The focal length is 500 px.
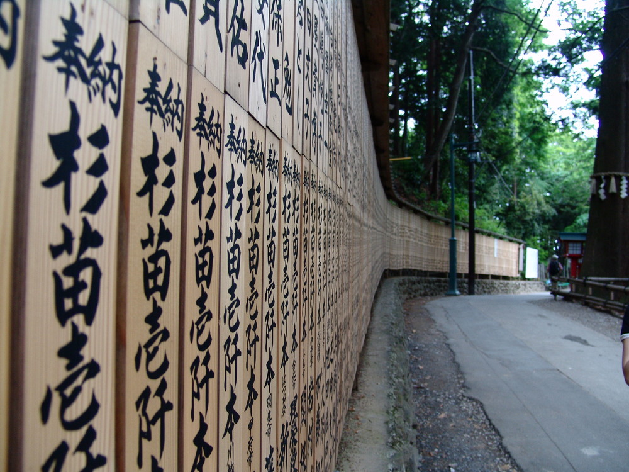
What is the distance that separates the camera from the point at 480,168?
960 inches

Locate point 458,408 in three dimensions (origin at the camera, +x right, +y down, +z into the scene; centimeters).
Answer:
(147, 176, 514)

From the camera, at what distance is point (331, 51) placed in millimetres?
2479

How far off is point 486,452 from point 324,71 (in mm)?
3398

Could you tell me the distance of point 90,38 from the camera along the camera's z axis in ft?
1.82

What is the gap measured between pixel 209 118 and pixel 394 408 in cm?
315

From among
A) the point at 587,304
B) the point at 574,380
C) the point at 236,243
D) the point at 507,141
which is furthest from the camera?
the point at 507,141

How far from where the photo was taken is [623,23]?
1212cm

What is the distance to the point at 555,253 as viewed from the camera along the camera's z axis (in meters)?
37.6

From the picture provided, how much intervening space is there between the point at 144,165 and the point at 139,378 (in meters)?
0.28

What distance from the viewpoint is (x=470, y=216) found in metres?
18.4

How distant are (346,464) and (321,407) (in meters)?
0.71

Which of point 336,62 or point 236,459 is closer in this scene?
point 236,459

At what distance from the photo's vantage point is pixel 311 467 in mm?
1793

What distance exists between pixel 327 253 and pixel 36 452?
1.89m

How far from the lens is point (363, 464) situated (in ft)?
8.52

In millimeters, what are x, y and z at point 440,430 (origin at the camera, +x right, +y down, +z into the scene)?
(1155, 1783, 4605)

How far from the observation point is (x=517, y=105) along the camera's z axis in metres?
28.1

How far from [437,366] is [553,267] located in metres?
19.5

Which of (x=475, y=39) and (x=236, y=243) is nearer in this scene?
(x=236, y=243)

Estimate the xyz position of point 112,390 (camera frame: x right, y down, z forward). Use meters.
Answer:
(-0.24, 0.18, 0.60)

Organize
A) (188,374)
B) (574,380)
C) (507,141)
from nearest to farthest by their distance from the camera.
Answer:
(188,374), (574,380), (507,141)
